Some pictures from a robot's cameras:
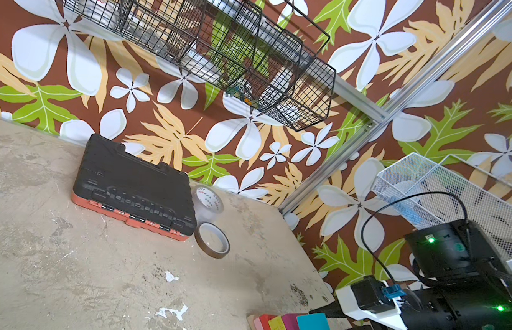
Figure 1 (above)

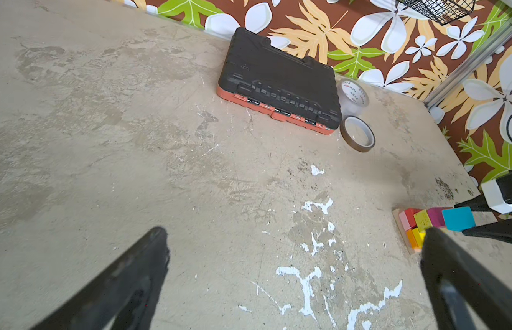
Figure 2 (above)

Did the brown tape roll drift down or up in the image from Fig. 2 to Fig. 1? down
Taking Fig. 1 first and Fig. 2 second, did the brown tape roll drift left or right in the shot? right
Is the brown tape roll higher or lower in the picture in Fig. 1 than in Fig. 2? lower
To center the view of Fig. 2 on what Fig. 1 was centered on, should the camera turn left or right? right
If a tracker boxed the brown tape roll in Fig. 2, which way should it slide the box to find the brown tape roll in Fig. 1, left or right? left
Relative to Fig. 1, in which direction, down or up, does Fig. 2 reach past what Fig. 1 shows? down
